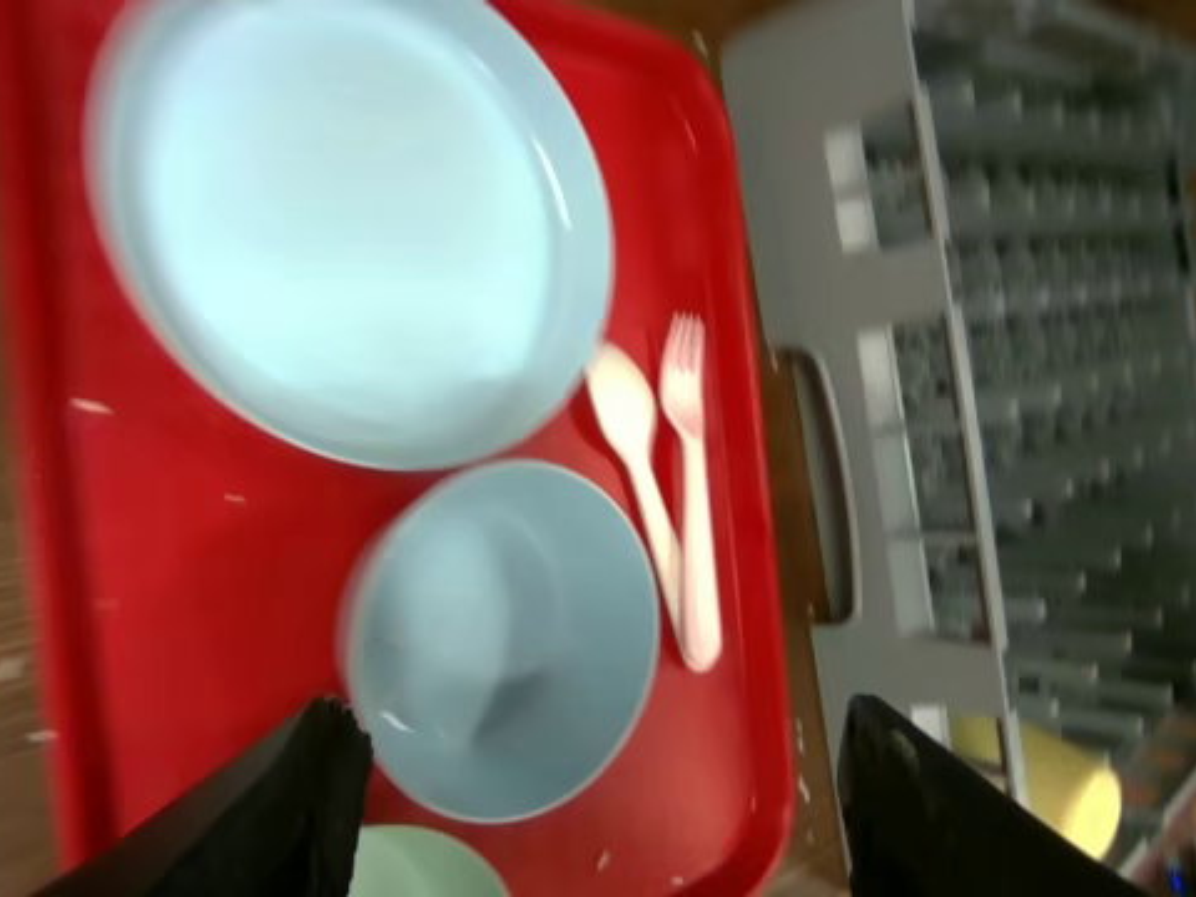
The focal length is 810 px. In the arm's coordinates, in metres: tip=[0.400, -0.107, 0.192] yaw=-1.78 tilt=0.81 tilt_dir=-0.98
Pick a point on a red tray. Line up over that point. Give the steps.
Red tray: at (200, 526)
Spot straight below the gripper: (225, 602)
Error right in the picture ≈ -0.008 m
Error up in the picture ≈ 0.024 m
Picture right, in the arm's axes = (cos(yaw), sin(yaw)) = (cos(-1.78), sin(-1.78)) = (-0.208, -0.978)
Picture up, in the arm's axes = (-sin(yaw), cos(yaw)) = (0.978, -0.208)
Move = error right · picture right + error up · picture up = -0.008 · (-0.208, -0.978) + 0.024 · (0.978, -0.208) = (0.025, 0.003) m
Goal = tip + move = (0.400, -0.107) + (0.025, 0.003) = (0.425, -0.104) m
Length of the move = √(0.025² + 0.003²) = 0.025 m
Lined up before moving (within 0.02 m)? 0.025 ≥ 0.02, so no
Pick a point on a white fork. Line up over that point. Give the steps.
White fork: at (683, 350)
Spot straight below the gripper: (225, 602)
Error right in the picture ≈ 0.194 m
Error up in the picture ≈ 0.109 m
Picture right, in the arm's axes = (cos(yaw), sin(yaw)) = (cos(-1.78), sin(-1.78)) = (-0.208, -0.978)
Picture up, in the arm's axes = (-sin(yaw), cos(yaw)) = (0.978, -0.208)
Move = error right · picture right + error up · picture up = 0.194 · (-0.208, -0.978) + 0.109 · (0.978, -0.208) = (0.066, -0.212) m
Goal = tip + move = (0.400, -0.107) + (0.066, -0.212) = (0.466, -0.319) m
Length of the move = √(0.066² + (-0.212)²) = 0.222 m
Lined up before moving (within 0.02 m)? 0.222 ≥ 0.02, so no
